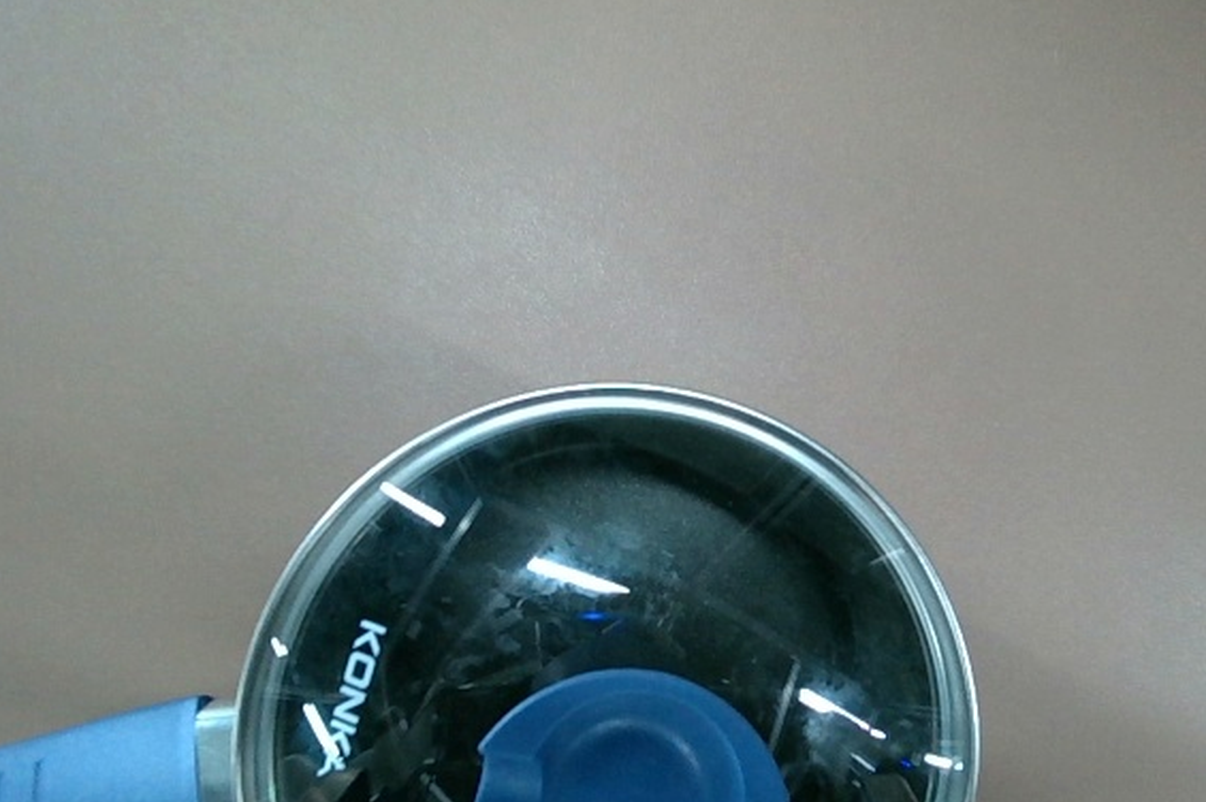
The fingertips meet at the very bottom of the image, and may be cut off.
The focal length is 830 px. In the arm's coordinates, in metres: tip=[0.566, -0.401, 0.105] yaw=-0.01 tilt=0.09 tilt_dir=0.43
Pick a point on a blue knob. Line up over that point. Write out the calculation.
Blue knob: at (632, 798)
Spot straight below the gripper: (618, 788)
Offset right in the picture ≈ 0.003 m
Offset up in the picture ≈ 0.003 m
Picture right, in the arm's axes = (cos(yaw), sin(yaw)) = (cos(-0.01), sin(-0.01)) = (1.000, -0.010)
Picture up, in the arm's axes = (-sin(yaw), cos(yaw)) = (0.010, 1.000)
Move = offset right × picture right + offset up × picture up = 0.003 × (1.000, -0.010) + 0.003 × (0.010, 1.000) = (0.003, 0.003) m
Goal = tip + move = (0.566, -0.401) + (0.003, 0.003) = (0.569, -0.398) m
Length of the move = √(0.003² + 0.003²) = 0.004 m
Lined up to begin with (within 0.02 m)? 0.004 < 0.02, so yes
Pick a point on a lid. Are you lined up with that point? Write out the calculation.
Lid: at (566, 532)
Spot straight below the gripper: (618, 788)
Offset right in the picture ≈ -0.010 m
Offset up in the picture ≈ 0.047 m
Picture right, in the arm's axes = (cos(yaw), sin(yaw)) = (cos(-0.01), sin(-0.01)) = (1.000, -0.010)
Picture up, in the arm's axes = (-sin(yaw), cos(yaw)) = (0.010, 1.000)
Move = offset right × picture right + offset up × picture up = -0.010 × (1.000, -0.010) + 0.047 × (0.010, 1.000) = (-0.010, 0.047) m
Goal = tip + move = (0.566, -0.401) + (-0.010, 0.047) = (0.556, -0.354) m
Length of the move = √((-0.010)² + 0.047²) = 0.048 m
Lined up (within 0.02 m)? 0.048 ≥ 0.02, so no
